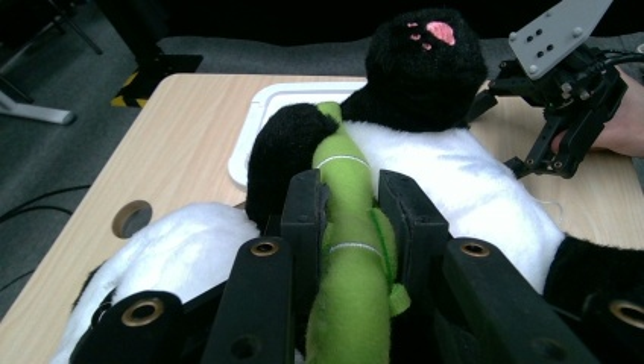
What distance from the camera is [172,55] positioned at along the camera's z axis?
156.4cm

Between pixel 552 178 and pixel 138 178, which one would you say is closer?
pixel 552 178

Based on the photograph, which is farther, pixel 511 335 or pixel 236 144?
pixel 236 144

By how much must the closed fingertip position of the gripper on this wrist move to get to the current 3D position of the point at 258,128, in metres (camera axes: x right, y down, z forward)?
(-0.090, -0.076, 0.304)

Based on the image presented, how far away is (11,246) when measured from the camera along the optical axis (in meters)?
1.190

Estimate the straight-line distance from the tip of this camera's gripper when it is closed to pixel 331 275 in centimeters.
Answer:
3.8

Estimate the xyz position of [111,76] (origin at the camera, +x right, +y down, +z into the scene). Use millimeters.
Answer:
(-1076, -542, 1673)

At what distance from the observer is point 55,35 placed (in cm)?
200.2

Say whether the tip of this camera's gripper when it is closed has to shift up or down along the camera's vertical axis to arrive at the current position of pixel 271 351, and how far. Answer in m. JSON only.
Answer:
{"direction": "down", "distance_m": 0.017}

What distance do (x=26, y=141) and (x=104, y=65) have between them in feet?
1.748

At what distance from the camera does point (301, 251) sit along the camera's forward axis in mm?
76

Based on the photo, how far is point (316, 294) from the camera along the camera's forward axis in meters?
0.077

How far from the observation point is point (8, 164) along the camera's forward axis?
1429 mm

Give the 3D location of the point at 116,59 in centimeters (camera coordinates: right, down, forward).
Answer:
(-110.5, -65.8, 175.5)

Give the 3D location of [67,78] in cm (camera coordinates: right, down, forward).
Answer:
(-134.8, -55.3, 173.1)

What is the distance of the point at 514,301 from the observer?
55mm

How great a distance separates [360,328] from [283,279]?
0.072 feet

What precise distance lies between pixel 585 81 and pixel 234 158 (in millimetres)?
340

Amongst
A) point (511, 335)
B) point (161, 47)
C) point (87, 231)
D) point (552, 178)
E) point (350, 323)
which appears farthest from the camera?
point (161, 47)

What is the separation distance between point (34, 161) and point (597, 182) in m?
1.874

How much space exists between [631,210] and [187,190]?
452 mm

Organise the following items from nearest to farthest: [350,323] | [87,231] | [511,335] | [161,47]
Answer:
[511,335] < [350,323] < [87,231] < [161,47]

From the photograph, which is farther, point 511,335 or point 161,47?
point 161,47

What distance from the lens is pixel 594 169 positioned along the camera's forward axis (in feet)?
1.066

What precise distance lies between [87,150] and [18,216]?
341 millimetres

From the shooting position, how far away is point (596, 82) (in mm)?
248

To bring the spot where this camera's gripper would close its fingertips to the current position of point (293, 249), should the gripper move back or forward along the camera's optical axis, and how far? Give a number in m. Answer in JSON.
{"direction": "back", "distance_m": 0.038}
